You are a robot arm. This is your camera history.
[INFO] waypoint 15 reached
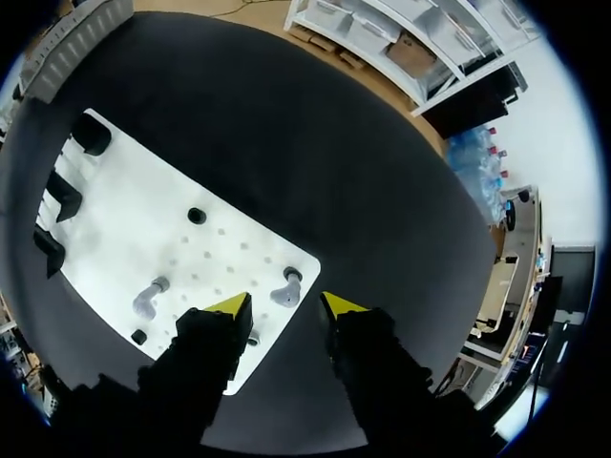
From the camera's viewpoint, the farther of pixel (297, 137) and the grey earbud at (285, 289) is pixel (297, 137).
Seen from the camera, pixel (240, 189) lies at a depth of 0.145 m.
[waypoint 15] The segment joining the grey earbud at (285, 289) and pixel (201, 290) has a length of 0.065 m.
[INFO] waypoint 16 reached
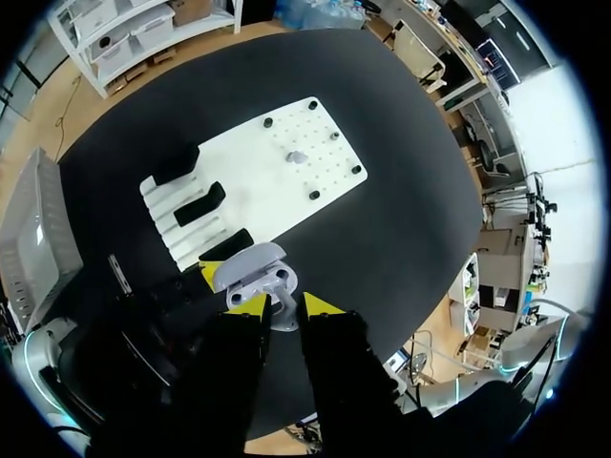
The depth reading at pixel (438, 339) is 1.249 m.
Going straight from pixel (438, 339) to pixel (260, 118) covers 2.079 m.
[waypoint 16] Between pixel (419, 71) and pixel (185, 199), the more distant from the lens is pixel (419, 71).
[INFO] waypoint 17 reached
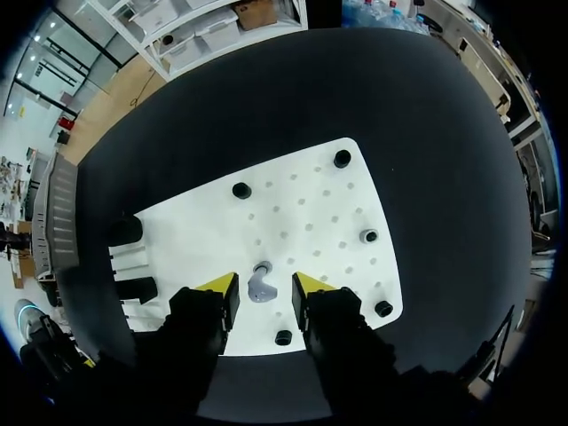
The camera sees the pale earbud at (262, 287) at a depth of 0.105 m.
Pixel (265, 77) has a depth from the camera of 0.166 m.
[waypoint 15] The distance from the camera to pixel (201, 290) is 0.132 m.
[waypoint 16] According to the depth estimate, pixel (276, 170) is 0.257 m from the camera.
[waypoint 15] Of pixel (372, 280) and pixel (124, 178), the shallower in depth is pixel (124, 178).
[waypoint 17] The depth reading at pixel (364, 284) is 0.120 m.
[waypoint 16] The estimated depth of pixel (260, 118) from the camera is 0.256 m.
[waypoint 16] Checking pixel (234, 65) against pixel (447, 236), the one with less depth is pixel (234, 65).
